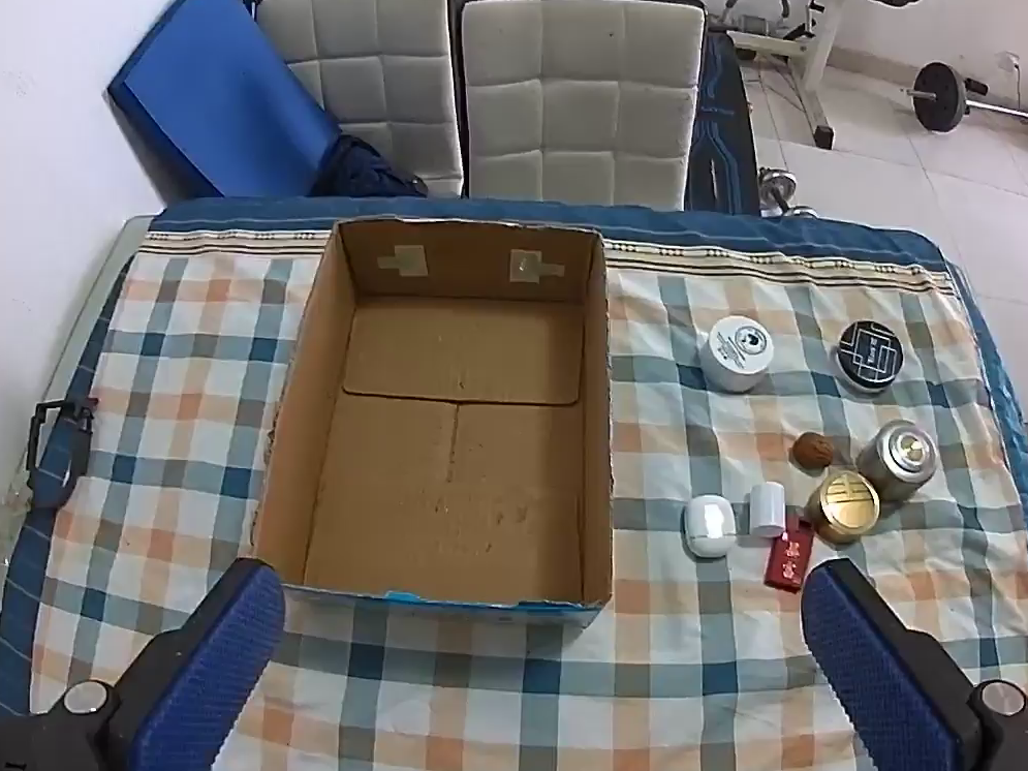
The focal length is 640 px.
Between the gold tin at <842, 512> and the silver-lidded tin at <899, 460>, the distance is 76 millimetres.
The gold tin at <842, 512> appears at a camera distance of 535 millimetres.
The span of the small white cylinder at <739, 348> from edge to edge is 70 millimetres.
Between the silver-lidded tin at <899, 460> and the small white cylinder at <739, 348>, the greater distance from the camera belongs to the small white cylinder.
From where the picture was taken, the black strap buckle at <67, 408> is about 593 millimetres away.
